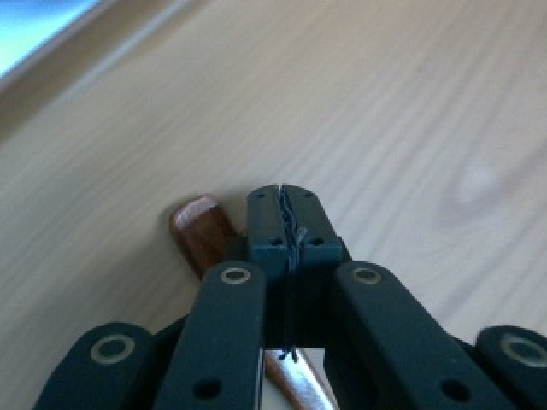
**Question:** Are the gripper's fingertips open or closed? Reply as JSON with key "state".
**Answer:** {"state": "closed"}

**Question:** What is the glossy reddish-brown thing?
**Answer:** It is the wooden handle of a metal utensil or tool.

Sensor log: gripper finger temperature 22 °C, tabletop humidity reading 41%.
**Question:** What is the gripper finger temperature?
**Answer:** 22 °C

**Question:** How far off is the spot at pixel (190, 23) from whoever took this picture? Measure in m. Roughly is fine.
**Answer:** 0.11 m

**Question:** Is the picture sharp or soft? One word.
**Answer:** Soft

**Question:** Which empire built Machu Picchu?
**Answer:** The Inca Empire

